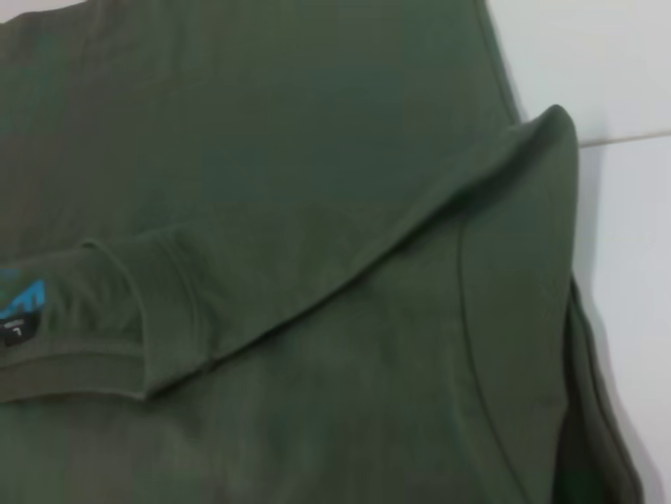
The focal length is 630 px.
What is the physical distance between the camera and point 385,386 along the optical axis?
0.241 m

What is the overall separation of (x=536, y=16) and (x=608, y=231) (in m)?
0.135

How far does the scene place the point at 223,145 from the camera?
0.340 meters

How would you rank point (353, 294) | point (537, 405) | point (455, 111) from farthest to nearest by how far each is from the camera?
1. point (455, 111)
2. point (353, 294)
3. point (537, 405)

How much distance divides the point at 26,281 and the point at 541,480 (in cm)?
26.0

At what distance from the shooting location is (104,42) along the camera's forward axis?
0.425 meters

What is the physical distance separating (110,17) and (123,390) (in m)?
0.283

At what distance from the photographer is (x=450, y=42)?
33.4 centimetres

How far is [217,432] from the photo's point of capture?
0.251 metres

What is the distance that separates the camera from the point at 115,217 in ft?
1.089

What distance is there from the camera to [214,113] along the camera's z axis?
0.356 m

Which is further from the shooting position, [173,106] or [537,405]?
[173,106]

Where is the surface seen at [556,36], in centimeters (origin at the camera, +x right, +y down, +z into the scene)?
(10.6, -10.8, 31.8)

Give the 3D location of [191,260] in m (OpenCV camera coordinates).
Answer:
(-0.072, 0.003, 0.303)

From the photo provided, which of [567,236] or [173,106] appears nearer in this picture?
[567,236]

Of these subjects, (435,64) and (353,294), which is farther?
(435,64)

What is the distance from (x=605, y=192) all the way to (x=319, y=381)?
0.141m

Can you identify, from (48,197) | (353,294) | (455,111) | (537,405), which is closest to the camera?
(537,405)

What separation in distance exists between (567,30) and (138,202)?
23.4 cm

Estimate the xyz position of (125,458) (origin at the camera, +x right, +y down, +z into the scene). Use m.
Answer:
(-0.087, 0.082, 0.257)

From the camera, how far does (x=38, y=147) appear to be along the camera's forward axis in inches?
15.09

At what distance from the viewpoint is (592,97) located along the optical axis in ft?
0.957

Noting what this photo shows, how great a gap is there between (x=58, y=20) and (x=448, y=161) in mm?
325
